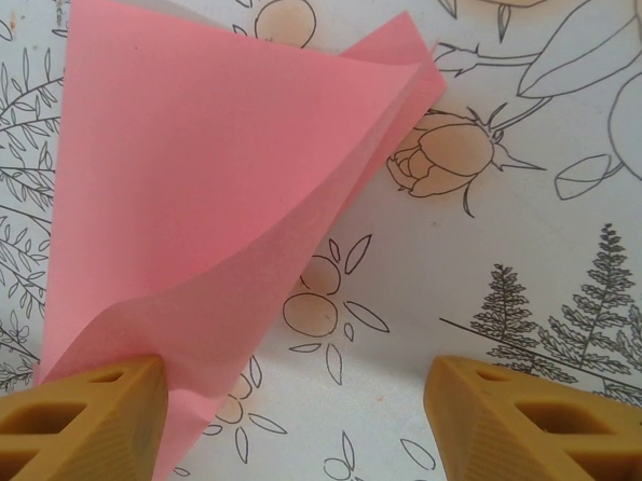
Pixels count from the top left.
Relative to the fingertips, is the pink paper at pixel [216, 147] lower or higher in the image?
Higher.

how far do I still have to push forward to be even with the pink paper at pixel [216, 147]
0.7 inches.

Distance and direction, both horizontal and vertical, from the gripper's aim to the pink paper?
0.7 inches to the left; 1.8 inches up.

